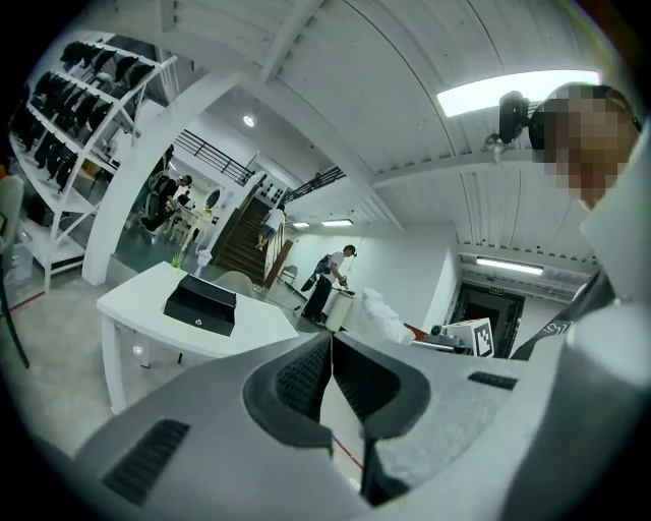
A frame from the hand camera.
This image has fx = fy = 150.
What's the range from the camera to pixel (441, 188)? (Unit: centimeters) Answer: 167 cm
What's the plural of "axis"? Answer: The plural of "axis" is "axes".
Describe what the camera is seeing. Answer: A fisheye view of a bright indoor workspace with a white table holding a black case, shelves of dark items on the left, a staircase at the back, several people around and black gripper jaws in the foreground.
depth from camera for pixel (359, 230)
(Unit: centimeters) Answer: 362 cm
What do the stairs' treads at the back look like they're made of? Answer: Wood, by the look of it
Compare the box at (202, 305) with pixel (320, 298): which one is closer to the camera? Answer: the box at (202, 305)
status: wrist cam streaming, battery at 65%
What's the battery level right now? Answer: 65%
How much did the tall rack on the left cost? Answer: Can't tell its price from a photo.
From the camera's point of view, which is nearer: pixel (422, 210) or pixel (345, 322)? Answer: pixel (422, 210)
